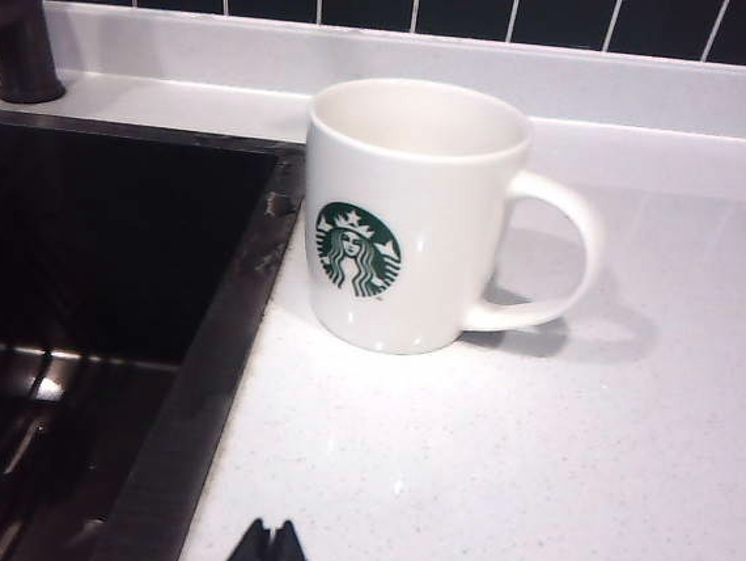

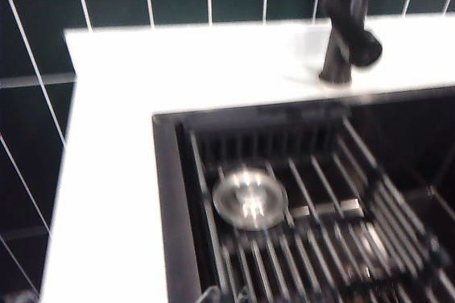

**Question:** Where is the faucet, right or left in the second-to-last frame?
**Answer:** Left

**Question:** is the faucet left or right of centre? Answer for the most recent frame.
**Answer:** Right

